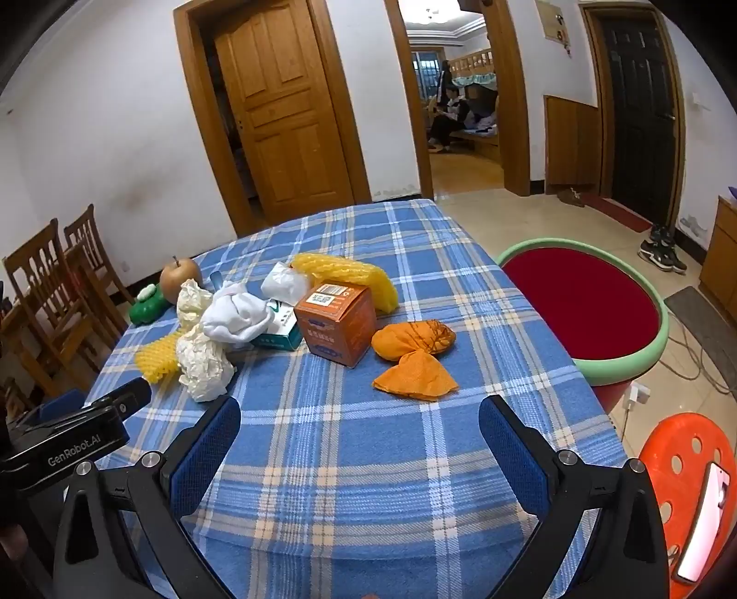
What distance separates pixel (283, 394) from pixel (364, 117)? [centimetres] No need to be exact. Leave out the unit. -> 182
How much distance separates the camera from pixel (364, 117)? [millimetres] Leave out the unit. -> 1474
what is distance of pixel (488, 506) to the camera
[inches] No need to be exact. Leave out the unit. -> 5
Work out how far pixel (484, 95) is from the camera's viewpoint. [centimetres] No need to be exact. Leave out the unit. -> 294
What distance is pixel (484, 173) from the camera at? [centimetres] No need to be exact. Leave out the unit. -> 253
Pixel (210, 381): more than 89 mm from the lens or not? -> yes
